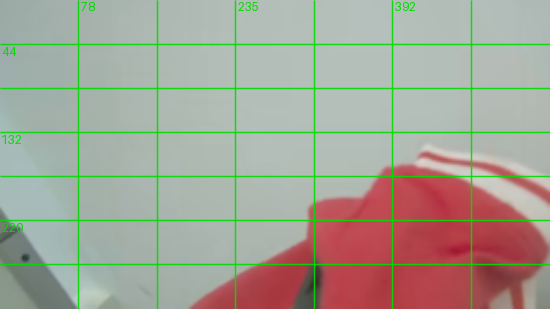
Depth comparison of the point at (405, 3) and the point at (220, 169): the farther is the point at (220, 169).
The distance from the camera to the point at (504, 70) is 0.38 meters.
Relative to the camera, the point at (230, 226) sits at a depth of 0.60 meters.
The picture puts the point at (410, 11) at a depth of 0.40 meters.
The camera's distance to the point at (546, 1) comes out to 0.35 meters.
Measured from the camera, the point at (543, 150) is 0.38 meters away.
